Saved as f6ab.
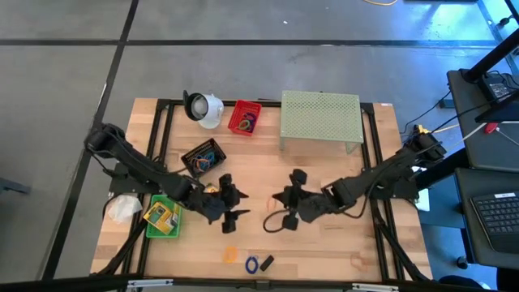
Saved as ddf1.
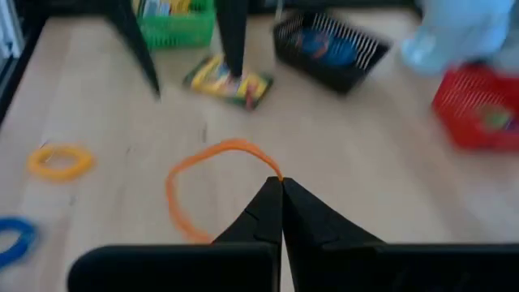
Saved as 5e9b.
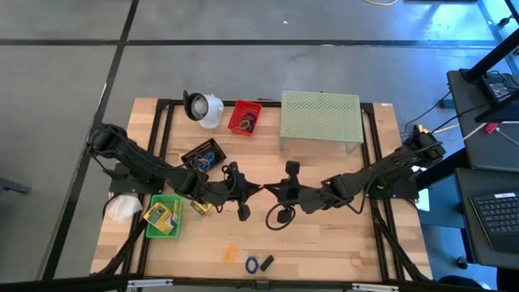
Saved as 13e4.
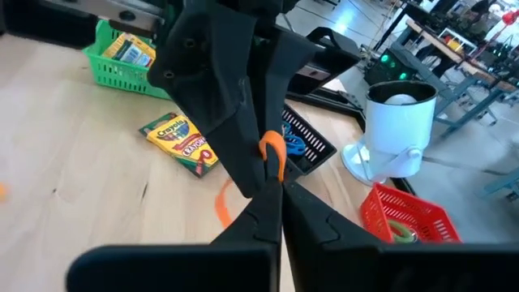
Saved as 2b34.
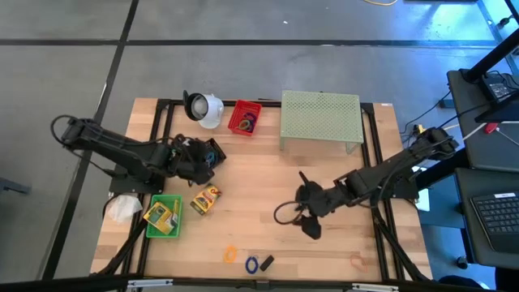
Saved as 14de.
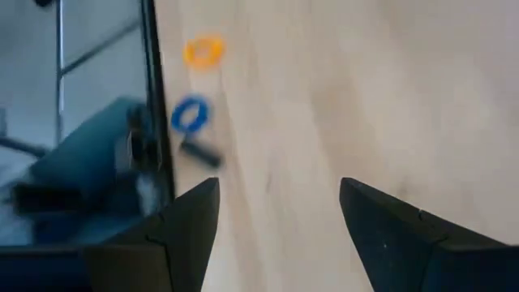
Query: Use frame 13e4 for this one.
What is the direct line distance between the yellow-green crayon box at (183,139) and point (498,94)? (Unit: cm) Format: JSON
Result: {"estimate_cm": 385.6}
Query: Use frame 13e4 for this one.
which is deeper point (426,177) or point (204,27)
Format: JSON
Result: {"estimate": "point (426,177)"}
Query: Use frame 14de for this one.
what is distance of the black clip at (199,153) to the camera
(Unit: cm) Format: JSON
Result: {"estimate_cm": 30.7}
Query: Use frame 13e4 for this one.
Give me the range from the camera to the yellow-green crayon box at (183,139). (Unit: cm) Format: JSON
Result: {"estimate_cm": 38.4}
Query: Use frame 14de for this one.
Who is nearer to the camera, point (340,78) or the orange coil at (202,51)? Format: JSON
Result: {"estimate": "point (340,78)"}
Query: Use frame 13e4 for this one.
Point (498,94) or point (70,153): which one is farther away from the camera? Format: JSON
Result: {"estimate": "point (498,94)"}
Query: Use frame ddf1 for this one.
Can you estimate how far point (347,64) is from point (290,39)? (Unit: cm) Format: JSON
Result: {"estimate_cm": 10.4}
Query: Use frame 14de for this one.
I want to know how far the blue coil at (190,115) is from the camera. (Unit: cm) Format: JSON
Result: {"estimate_cm": 33.8}
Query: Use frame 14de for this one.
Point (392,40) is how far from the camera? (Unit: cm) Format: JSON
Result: {"estimate_cm": 25.3}
